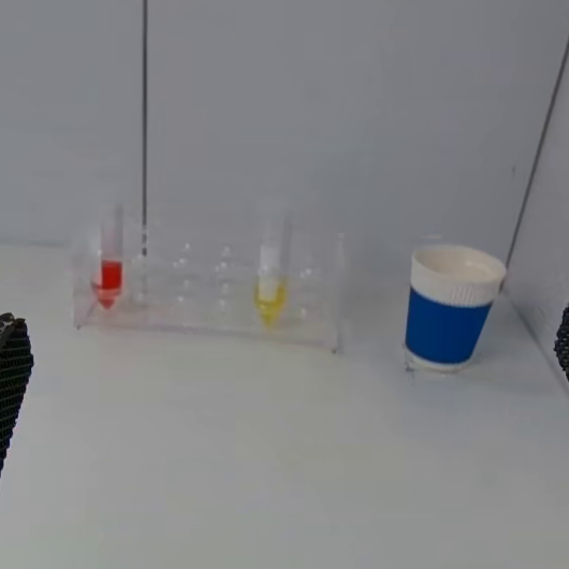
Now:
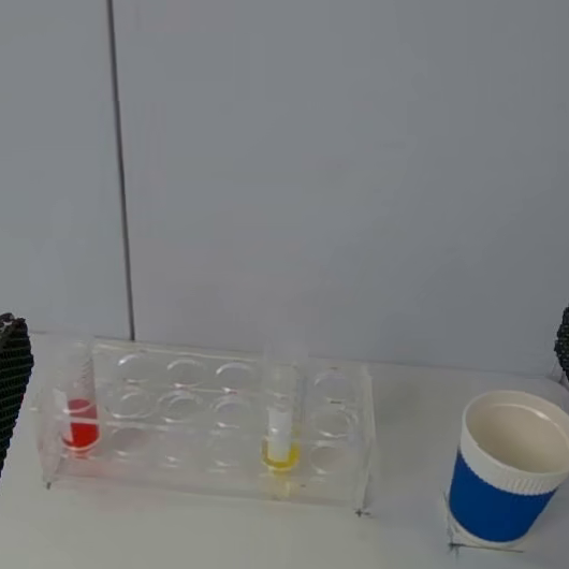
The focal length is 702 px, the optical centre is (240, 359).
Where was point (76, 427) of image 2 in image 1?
[105, 271]
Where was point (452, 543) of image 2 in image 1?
[408, 369]
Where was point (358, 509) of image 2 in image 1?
[332, 348]
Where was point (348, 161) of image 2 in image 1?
[323, 89]
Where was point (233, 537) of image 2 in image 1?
[231, 359]
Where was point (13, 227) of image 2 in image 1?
[54, 147]
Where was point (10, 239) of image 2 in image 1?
[50, 159]
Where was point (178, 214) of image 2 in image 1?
[189, 135]
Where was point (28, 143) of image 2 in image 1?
[73, 73]
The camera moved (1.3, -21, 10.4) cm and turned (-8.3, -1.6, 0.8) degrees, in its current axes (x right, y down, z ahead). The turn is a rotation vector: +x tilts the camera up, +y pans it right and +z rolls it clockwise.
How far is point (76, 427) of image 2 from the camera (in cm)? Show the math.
Same point in image 1: (105, 271)
Lens distortion: small
Corrected for the turn = (105, 271) rotated by (8.3, 1.6, -0.8) degrees = (120, 168)
Parallax in y = 168 − 427 = -259 px
Pixels from centre = 168 − 359 = -191 px
Depth = (focal length × move down − pixels from centre × move ahead) ÷ parallax = (702 × (-21) − (-191) × 10.4) ÷ (-259) = (-14742 − (-1986.4)) ÷ (-259) = -12755.6 ÷ (-259) = 49.2 cm
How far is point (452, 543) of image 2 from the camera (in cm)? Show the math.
Same point in image 1: (408, 369)
Lens distortion: small
Corrected for the turn = (408, 369) rotated by (8.3, 1.6, -0.8) degrees = (430, 264)
Parallax in y = 264 − 543 = -279 px
Pixels from centre = 264 − 359 = -95 px
Depth = (focal length × move down − pixels from centre × move ahead) ÷ parallax = (702 × (-21) − (-95) × 10.4) ÷ (-279) = (-14742 − (-988)) ÷ (-279) = -13754 ÷ (-279) = 49.3 cm
